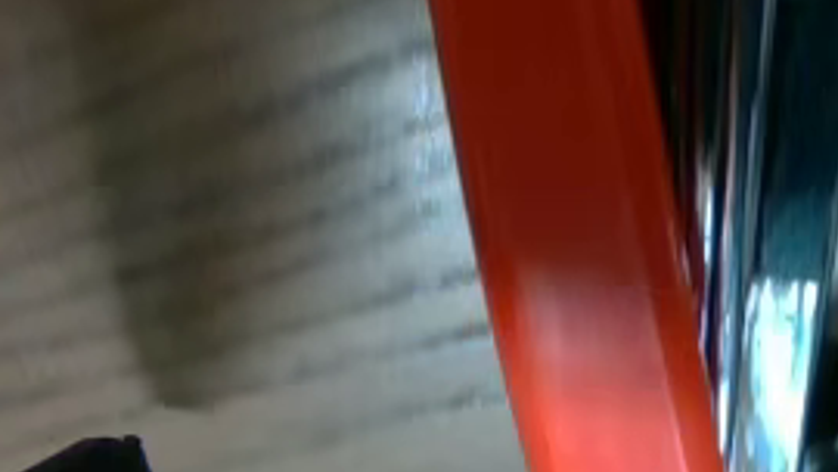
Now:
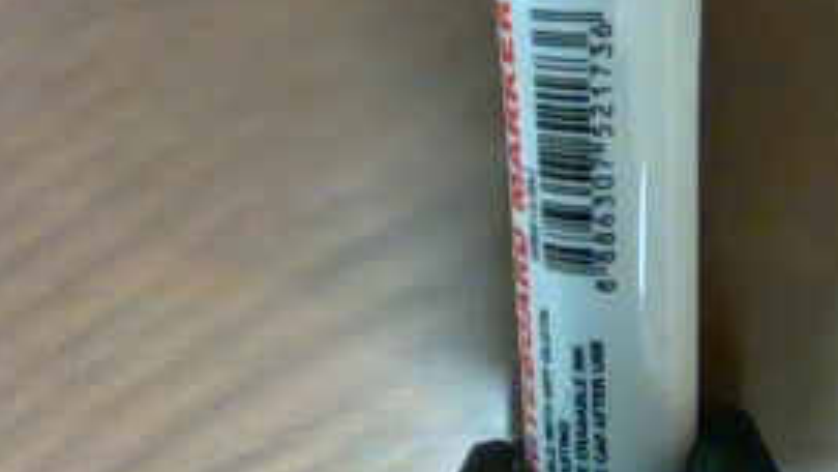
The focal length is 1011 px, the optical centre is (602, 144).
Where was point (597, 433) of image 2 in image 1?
moved
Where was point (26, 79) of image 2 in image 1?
out of view
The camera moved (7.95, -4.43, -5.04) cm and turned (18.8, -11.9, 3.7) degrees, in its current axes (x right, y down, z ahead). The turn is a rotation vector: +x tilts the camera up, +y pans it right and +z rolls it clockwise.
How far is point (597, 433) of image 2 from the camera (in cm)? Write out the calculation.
In image 1: it moved, so can't triangulate
Depth ≈ 7.9 cm
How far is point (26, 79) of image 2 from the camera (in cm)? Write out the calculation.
In image 1: out of view, so can't triangulate
Depth ≈ 10.4 cm
